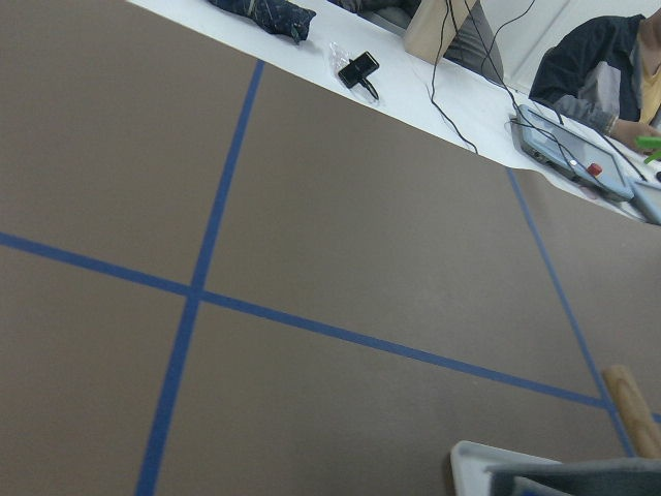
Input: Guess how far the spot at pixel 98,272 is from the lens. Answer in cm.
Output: 36.2 centimetres.
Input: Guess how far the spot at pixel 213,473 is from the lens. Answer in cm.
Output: 28.7 centimetres.
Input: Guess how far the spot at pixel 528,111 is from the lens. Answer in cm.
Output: 116.4 centimetres.
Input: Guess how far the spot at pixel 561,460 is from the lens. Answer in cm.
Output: 36.5 centimetres.
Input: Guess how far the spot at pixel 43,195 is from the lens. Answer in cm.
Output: 39.9 centimetres.
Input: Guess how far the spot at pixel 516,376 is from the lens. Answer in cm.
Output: 41.2 centimetres.
